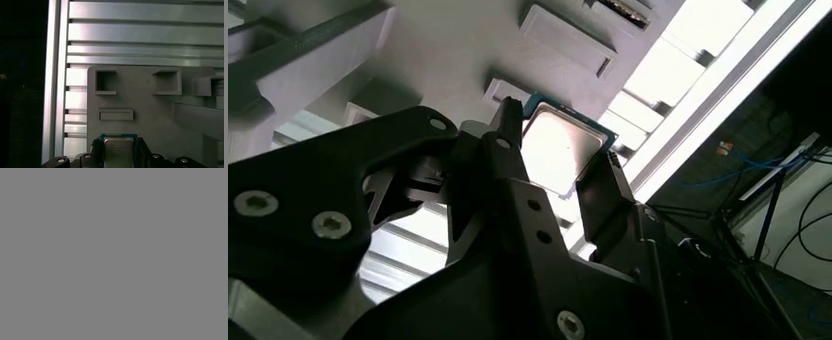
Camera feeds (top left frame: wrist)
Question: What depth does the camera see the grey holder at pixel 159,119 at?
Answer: 24.9 centimeters.

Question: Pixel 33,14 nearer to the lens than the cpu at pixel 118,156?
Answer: No.

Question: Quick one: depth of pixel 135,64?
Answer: 26.1 centimeters.

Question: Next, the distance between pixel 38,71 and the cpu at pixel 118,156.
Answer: 113.5 centimeters.

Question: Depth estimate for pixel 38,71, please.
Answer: 111.6 centimeters.

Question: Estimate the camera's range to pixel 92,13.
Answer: 26.6 centimeters.

